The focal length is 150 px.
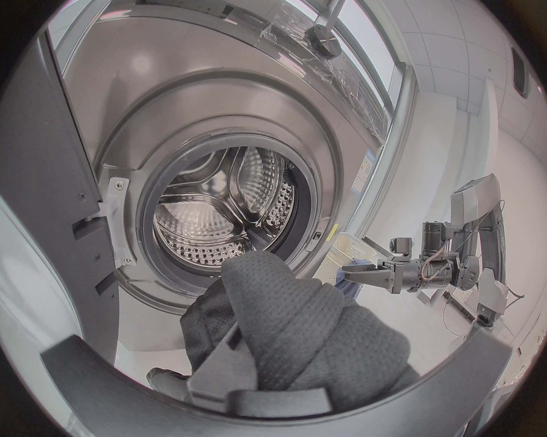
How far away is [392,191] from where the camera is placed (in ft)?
5.55

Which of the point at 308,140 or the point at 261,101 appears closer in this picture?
the point at 261,101

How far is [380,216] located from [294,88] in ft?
7.50

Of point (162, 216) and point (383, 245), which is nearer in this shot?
point (162, 216)

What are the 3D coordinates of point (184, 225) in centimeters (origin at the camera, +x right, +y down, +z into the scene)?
(-30.6, 2.5, 46.9)

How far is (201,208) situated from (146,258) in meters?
0.33

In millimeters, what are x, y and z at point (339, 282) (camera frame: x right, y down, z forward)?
(288, 280, 580)

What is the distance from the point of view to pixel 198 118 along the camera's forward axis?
0.14 m

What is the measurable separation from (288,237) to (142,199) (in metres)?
0.31

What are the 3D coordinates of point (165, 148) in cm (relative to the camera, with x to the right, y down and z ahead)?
(-11.9, -7.8, 13.3)

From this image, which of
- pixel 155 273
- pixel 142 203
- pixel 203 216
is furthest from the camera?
pixel 203 216

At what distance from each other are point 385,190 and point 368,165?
1934 mm

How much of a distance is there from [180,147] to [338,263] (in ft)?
2.29

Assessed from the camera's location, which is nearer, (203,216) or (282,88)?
(282,88)

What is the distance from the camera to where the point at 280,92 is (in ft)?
0.52

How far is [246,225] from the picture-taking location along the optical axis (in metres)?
0.60

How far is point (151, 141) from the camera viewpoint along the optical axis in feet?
0.40

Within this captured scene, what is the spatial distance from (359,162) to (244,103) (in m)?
0.28

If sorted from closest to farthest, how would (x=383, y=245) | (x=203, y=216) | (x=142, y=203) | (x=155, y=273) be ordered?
(x=142, y=203)
(x=155, y=273)
(x=203, y=216)
(x=383, y=245)

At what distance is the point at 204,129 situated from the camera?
0.473ft

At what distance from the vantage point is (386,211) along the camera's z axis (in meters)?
1.78

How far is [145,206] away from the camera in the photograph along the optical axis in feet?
0.48

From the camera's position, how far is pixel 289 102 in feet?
0.56
